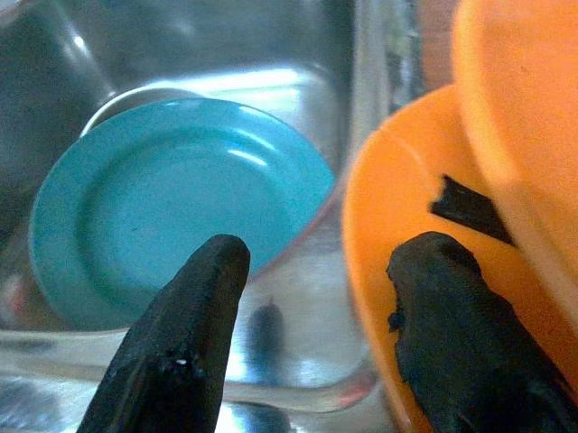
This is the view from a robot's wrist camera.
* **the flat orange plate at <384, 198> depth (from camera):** 121 mm
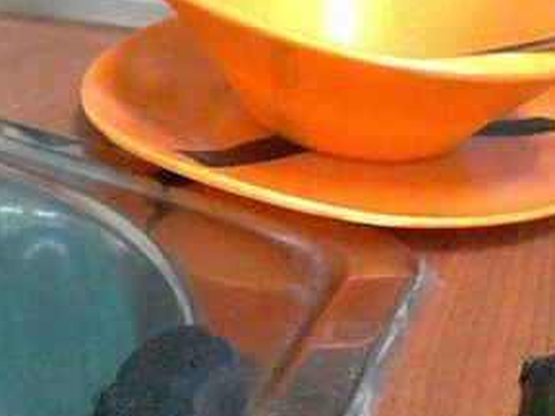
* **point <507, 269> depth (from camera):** 257 mm
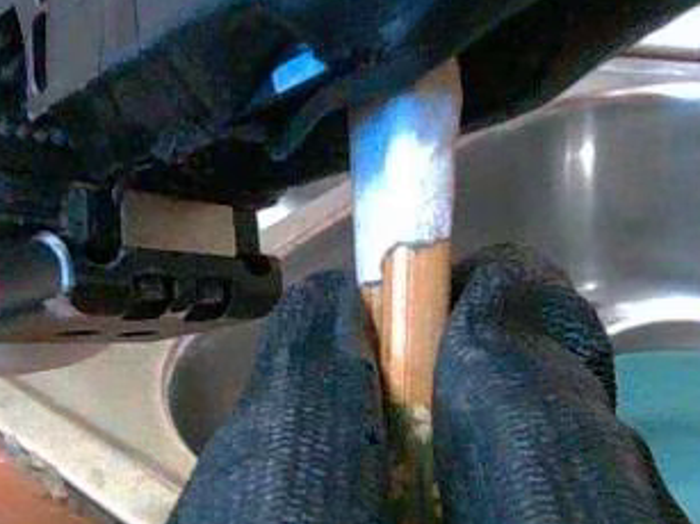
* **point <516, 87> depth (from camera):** 103 mm
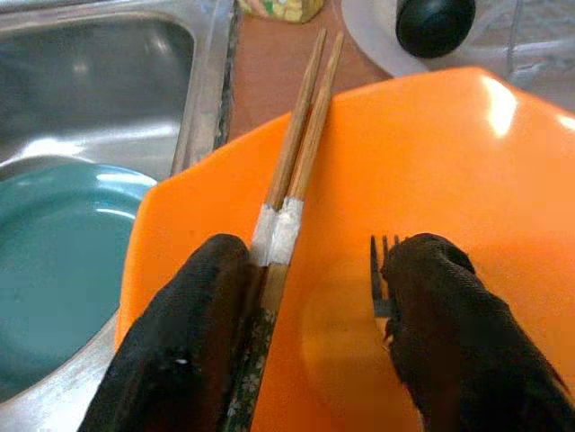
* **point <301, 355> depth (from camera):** 162 mm
